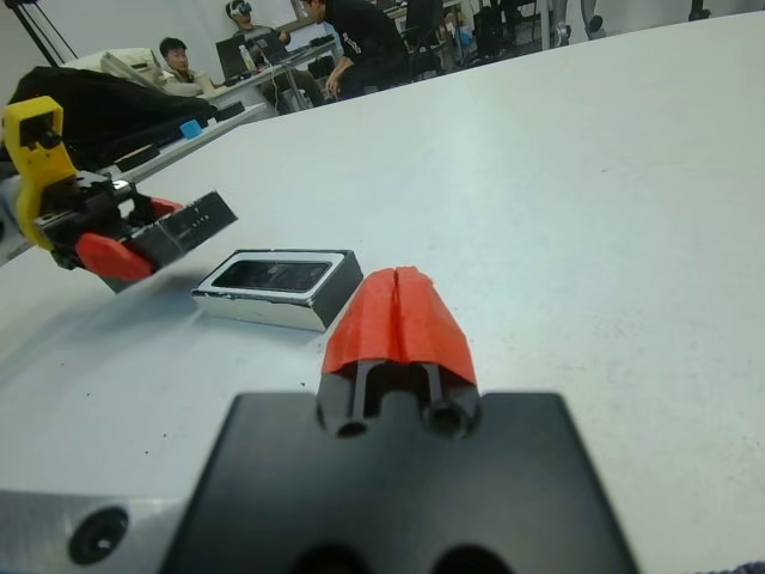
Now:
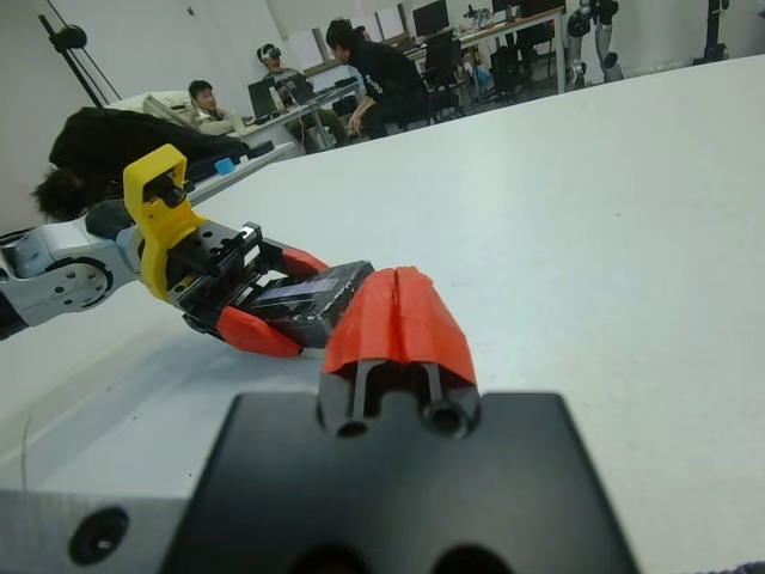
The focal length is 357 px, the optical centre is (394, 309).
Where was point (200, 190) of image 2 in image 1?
[165, 155]
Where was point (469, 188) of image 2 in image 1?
[449, 148]
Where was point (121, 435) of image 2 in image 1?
[74, 414]
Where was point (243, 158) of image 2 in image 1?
[211, 121]
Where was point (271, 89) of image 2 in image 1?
[242, 47]
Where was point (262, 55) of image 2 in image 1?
[231, 11]
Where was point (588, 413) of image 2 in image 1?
[573, 377]
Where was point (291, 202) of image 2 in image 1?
[261, 166]
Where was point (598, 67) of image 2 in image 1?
[583, 31]
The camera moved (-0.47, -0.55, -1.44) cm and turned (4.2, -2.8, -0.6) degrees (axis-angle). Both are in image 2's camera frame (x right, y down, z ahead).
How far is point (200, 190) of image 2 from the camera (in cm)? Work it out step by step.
Match in image 1: (165, 155)
Lens distortion: small
Without the rotation = (165, 155) rotated by (-4.2, 2.8, 0.6) degrees = (196, 187)
Disparity in x = 196 − 200 = -4 px, too small to triangulate
Depth by eye ≈ 89.6 cm
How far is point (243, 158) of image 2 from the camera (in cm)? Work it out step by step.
Match in image 1: (211, 121)
Lens distortion: small
Without the rotation = (211, 121) rotated by (-4.2, 2.8, 0.6) degrees = (240, 155)
Disparity in x = 240 − 243 = -3 px, too small to triangulate
Depth by eye ≈ 113.1 cm
